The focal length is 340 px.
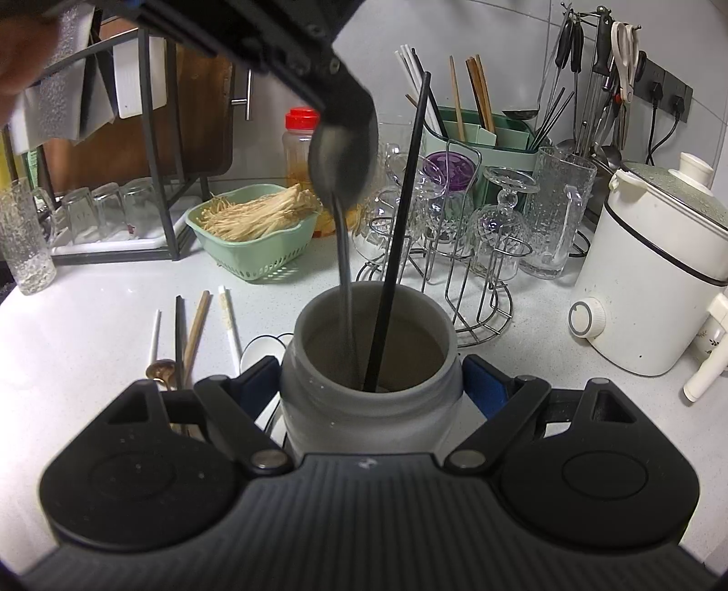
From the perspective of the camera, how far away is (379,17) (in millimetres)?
365

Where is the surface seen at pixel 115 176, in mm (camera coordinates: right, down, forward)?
(-384, -160, 384)

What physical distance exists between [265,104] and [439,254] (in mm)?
335

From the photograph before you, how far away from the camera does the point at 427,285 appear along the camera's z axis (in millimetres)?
367

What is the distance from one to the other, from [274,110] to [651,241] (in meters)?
0.50

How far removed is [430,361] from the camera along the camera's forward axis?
141 millimetres

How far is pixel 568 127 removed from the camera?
1.445ft

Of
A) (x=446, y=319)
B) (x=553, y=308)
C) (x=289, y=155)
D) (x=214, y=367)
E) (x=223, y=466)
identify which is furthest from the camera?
(x=289, y=155)

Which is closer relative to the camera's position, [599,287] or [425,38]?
[599,287]

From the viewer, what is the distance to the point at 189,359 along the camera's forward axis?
10.26 inches

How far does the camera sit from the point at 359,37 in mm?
383

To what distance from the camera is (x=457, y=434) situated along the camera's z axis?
20.5cm

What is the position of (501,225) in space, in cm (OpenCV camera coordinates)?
(13.5, -5.9, 32.4)

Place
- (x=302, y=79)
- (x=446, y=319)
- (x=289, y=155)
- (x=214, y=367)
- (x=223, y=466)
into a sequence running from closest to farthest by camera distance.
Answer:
(x=223, y=466), (x=302, y=79), (x=446, y=319), (x=214, y=367), (x=289, y=155)

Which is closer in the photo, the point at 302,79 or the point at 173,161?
the point at 302,79

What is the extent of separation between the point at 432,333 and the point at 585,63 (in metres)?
0.51

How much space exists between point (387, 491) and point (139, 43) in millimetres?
417

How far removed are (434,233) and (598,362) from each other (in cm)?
22.1

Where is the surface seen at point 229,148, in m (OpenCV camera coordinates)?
(-0.189, -0.181, 0.401)

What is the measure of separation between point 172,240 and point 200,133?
5.92 inches

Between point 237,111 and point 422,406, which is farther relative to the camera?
point 237,111

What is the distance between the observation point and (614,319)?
26.2cm

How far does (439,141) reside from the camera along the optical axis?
37.8cm
